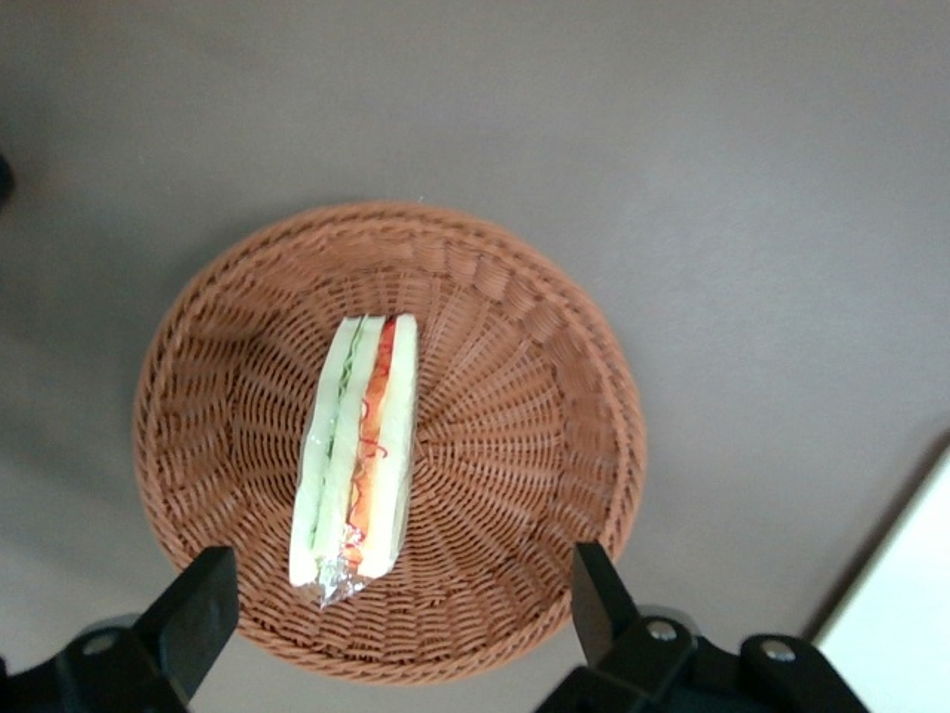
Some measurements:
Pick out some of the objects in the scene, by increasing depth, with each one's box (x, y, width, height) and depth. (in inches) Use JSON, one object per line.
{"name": "wrapped sandwich", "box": [289, 315, 128, 291], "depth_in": 11.1}
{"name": "brown wicker basket", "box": [134, 204, 512, 481], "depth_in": 14.6}
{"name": "white board", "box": [815, 450, 135, 263], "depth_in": 16.0}

